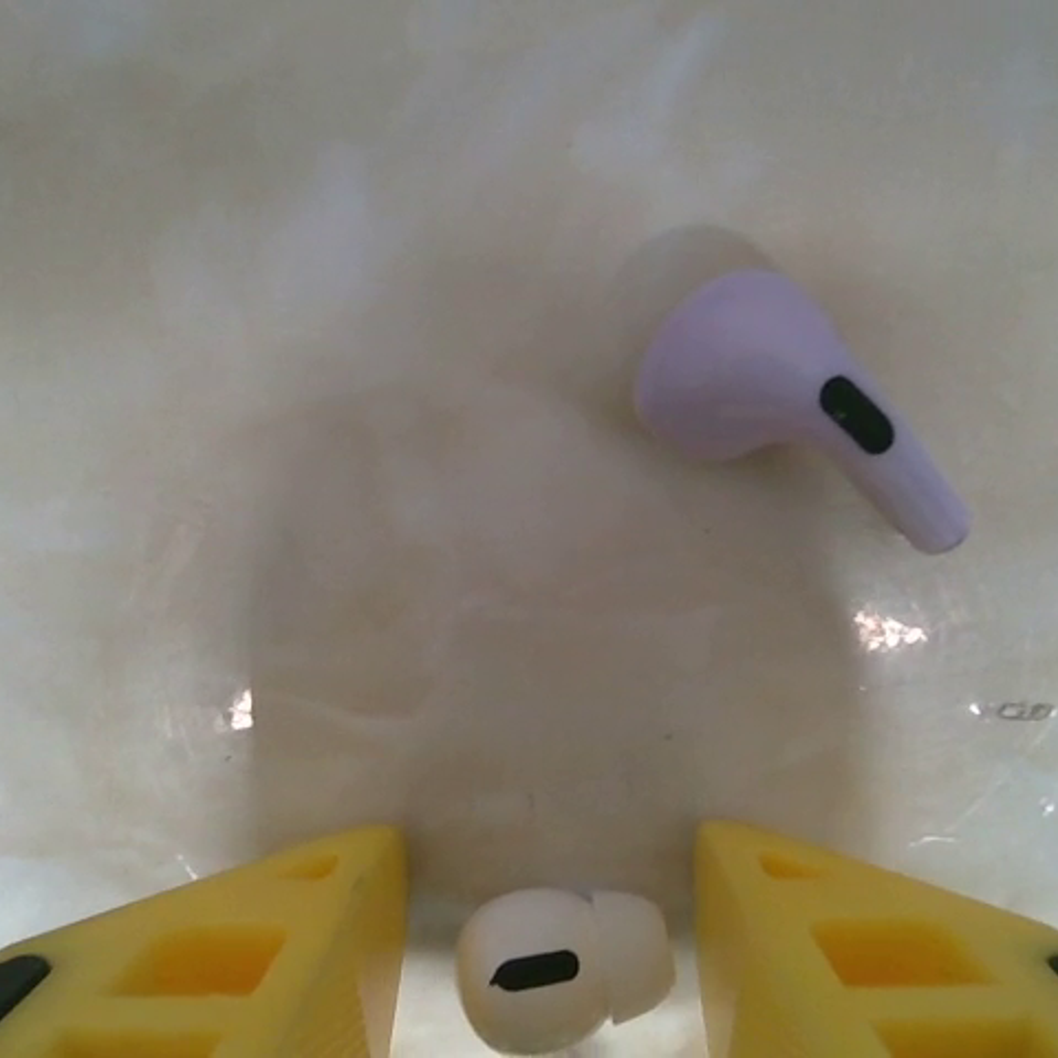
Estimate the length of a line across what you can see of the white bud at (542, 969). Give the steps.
Actual size ≈ 2.2 cm
Edge pixels: (460, 987), (667, 944)
Size in pixels = √((667 - 460)² + (987 - 944)²) = 211 px
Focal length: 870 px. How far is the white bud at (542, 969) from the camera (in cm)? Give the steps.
Distance = focal length · actual size / size in pixels = 870 · 2.2 / 211 = 9.1 cm
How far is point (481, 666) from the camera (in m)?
0.09
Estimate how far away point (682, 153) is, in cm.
7.2
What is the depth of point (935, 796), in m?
0.09
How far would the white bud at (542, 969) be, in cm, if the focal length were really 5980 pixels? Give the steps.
Distance = focal length · actual size / size in pixels = 5980 · 2.2 / 211 = 62.4 cm
